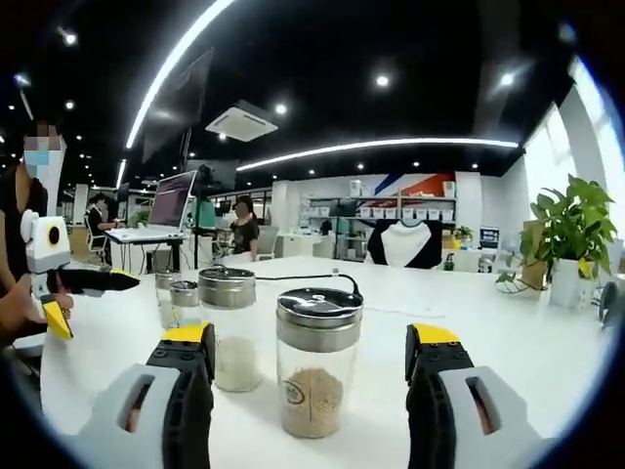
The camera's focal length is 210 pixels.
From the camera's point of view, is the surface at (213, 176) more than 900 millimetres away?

Yes.

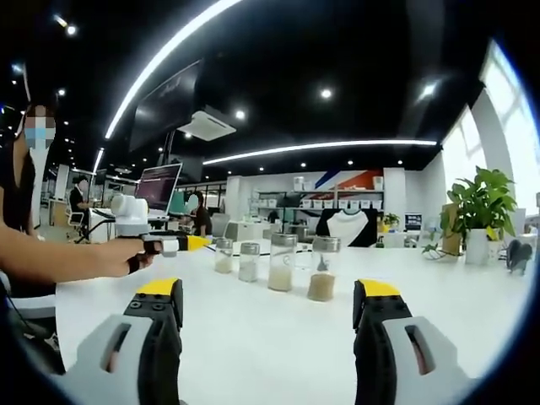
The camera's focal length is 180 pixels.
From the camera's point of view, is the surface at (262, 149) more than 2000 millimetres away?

Yes.

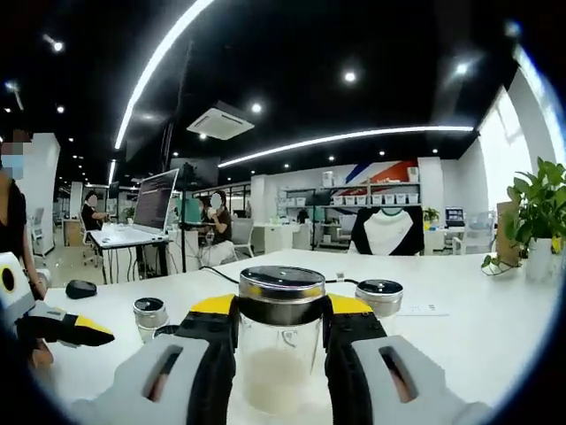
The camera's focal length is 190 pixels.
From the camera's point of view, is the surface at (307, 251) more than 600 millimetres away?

Yes.

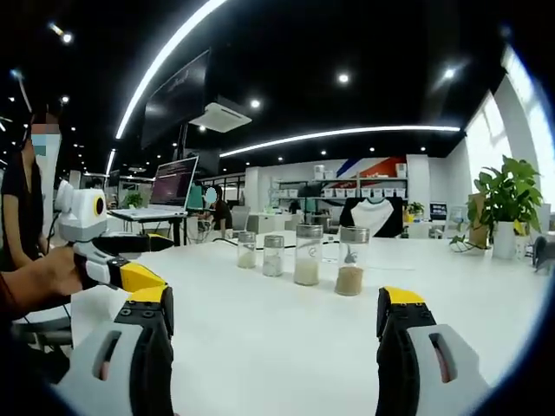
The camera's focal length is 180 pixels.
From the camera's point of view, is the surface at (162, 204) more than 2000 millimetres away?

No.

